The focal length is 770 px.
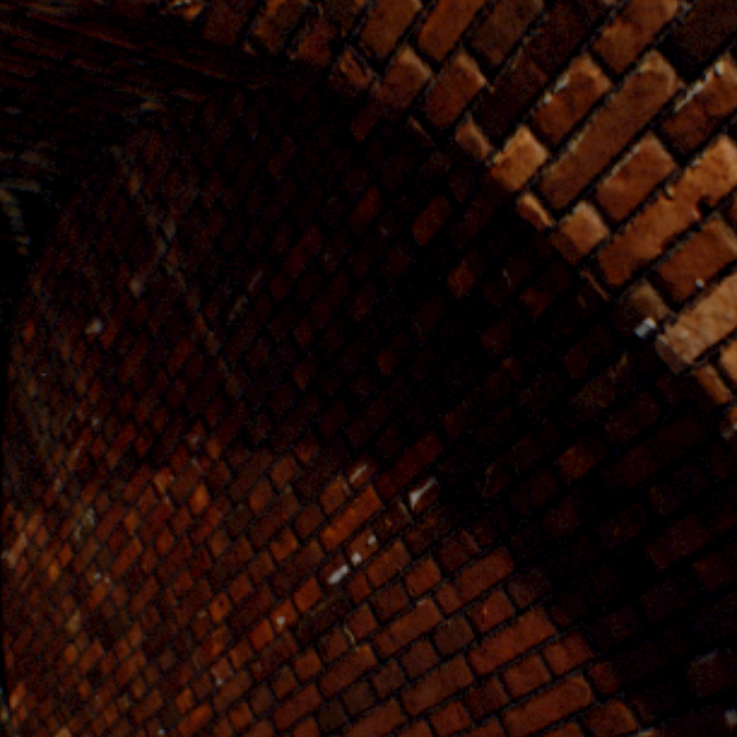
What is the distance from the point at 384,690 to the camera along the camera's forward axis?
2192 millimetres

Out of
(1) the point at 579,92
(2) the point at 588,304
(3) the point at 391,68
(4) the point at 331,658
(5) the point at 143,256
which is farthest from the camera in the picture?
(5) the point at 143,256

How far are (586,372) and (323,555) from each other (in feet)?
3.51

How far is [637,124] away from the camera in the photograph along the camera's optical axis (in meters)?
1.36

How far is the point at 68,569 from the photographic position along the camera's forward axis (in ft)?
11.9

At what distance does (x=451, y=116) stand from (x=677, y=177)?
18.5 inches

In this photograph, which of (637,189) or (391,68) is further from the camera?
(391,68)

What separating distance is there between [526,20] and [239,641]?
2151mm

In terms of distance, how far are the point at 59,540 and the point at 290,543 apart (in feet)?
5.52

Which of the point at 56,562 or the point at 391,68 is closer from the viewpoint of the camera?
the point at 391,68

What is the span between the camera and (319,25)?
1.66 m

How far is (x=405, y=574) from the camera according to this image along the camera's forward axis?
6.97 ft

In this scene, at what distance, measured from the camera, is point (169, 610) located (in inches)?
119

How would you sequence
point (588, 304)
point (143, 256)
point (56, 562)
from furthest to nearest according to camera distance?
1. point (56, 562)
2. point (143, 256)
3. point (588, 304)

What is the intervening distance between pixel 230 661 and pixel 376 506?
3.29 ft

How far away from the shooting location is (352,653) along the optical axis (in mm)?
2285

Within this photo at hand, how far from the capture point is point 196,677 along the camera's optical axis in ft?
9.52

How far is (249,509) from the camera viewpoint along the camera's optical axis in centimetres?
263

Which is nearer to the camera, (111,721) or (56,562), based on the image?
(111,721)

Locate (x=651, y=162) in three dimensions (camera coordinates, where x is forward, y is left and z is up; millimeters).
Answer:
(1350, -495, 348)

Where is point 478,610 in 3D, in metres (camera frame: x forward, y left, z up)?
(1.94, -0.29, -0.64)

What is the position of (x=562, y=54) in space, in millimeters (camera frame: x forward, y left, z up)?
(1423, -351, 544)

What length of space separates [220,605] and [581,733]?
1.48m
